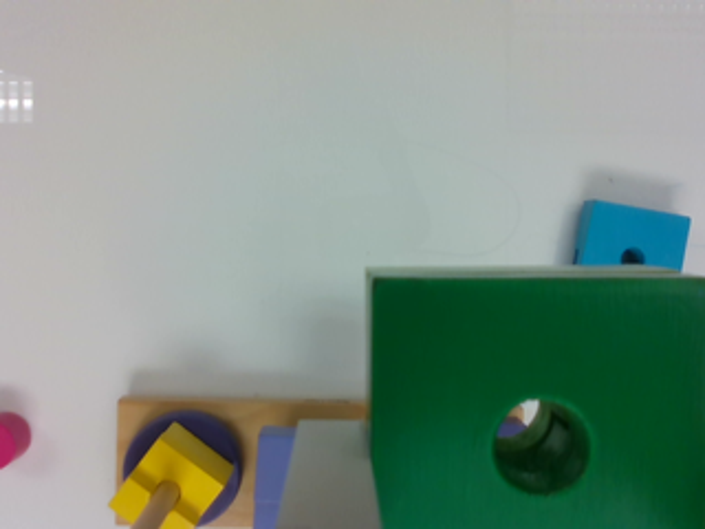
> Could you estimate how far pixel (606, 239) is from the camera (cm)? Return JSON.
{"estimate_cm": 46}
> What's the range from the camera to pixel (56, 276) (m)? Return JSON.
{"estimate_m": 0.48}
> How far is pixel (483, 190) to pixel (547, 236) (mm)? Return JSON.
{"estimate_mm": 57}
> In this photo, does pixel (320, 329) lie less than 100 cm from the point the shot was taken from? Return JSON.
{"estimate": true}
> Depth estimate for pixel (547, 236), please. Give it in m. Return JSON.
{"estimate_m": 0.49}
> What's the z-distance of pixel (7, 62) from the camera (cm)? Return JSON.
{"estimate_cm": 47}
